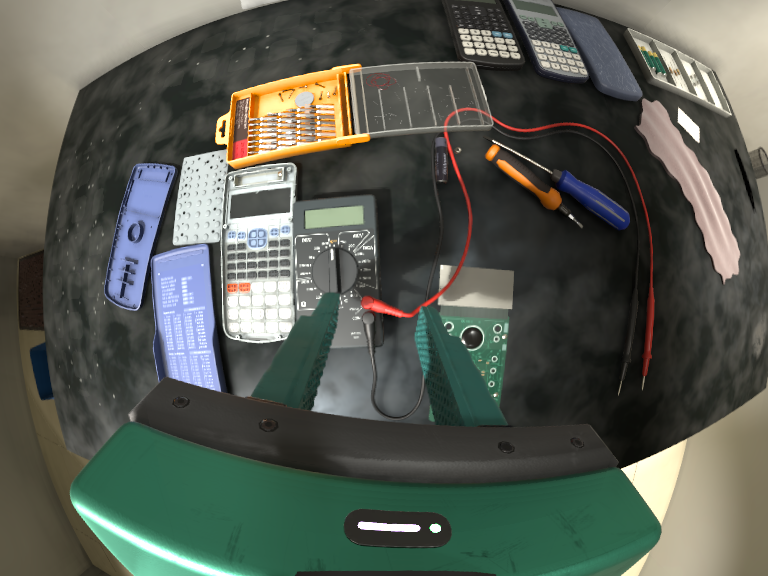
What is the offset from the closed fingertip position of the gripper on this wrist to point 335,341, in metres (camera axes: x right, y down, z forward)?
(-0.033, 0.022, 0.031)

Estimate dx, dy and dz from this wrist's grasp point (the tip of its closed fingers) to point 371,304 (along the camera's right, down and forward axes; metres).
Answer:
(-0.005, -0.007, 0.019)

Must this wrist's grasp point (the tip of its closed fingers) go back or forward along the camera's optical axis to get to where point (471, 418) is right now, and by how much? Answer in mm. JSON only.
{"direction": "back", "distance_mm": 110}

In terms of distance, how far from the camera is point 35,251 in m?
1.083

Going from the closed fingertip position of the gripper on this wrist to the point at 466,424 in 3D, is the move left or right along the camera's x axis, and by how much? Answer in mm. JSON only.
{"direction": "right", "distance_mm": 31}

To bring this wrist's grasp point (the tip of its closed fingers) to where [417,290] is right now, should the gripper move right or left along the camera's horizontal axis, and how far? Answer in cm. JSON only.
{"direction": "right", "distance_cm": 3.2}

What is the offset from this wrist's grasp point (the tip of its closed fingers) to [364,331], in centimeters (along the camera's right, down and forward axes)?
(-1.1, 1.3, 2.3)

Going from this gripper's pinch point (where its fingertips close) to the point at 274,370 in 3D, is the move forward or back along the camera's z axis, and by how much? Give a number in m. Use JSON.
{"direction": "back", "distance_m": 0.102}

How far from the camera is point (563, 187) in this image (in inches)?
9.74

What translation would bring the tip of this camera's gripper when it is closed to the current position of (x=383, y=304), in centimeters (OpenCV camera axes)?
(0.3, -0.7, 2.1)

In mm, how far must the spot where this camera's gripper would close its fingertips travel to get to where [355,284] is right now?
43

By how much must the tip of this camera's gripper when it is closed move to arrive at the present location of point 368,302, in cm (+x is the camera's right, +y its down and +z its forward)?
(-0.7, -0.8, 1.9)

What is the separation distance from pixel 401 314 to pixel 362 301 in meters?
0.030

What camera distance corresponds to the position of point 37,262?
1.074 meters

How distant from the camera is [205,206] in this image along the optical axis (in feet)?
0.884

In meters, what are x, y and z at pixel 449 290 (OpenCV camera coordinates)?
(0.054, 0.002, 0.259)

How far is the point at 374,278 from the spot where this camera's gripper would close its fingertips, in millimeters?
41

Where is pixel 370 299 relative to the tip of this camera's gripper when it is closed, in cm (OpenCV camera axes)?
(-0.6, -1.0, 2.0)
